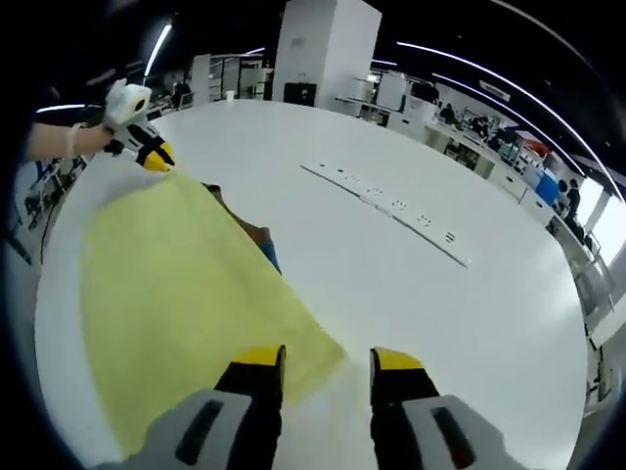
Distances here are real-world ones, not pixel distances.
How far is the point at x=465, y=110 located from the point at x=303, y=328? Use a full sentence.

The actual distance between the point at x=465, y=110 and the point at x=303, y=328 is close to 653.4 cm.

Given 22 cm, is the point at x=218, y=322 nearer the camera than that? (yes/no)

yes

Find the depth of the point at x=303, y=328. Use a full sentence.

The distance from the camera to the point at x=303, y=328 is 13.2 cm.

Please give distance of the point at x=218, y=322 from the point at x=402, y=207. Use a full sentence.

Taking depth into account, the point at x=218, y=322 and the point at x=402, y=207 are 25.7 cm apart.

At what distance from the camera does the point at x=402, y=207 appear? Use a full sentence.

The point at x=402, y=207 sits 26.9 cm from the camera.

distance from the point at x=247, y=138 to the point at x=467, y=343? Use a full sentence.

The vector from the point at x=247, y=138 to the point at x=467, y=343 has a length of 53.0 cm.

